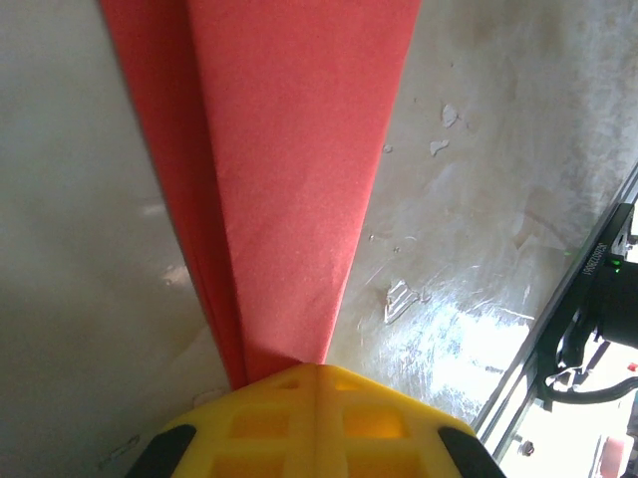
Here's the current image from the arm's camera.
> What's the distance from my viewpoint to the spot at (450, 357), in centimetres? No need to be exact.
15 centimetres, roughly.
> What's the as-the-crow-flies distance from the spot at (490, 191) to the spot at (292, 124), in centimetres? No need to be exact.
I'd say 10 centimetres.
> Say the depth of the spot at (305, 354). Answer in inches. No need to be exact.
Maybe 4 inches.
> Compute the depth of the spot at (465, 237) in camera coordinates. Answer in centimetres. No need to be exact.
It's about 14 centimetres away.
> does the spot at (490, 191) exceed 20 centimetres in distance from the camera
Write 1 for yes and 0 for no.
0
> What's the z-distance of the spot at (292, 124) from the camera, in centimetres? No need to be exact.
8 centimetres or so.
